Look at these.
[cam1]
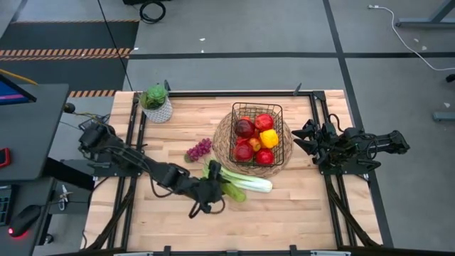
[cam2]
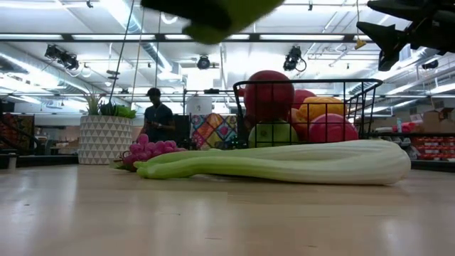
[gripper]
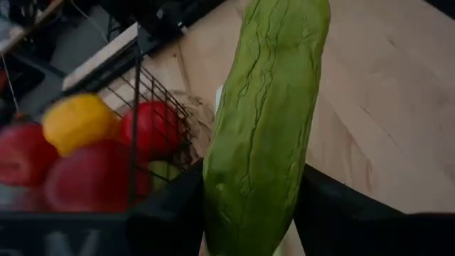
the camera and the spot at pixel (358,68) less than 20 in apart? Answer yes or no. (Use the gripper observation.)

yes

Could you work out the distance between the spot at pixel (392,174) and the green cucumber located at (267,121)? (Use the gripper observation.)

approximately 8.1 in

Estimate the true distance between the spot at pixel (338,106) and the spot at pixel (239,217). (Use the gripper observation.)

approximately 9.3 in

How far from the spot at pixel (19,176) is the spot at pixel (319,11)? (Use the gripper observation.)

approximately 13.6 in

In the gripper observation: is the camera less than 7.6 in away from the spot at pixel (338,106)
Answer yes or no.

no

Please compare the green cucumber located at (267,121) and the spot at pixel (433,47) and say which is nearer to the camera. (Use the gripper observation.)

the green cucumber located at (267,121)

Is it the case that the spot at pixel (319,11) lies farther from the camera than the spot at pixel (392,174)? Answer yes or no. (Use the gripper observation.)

no

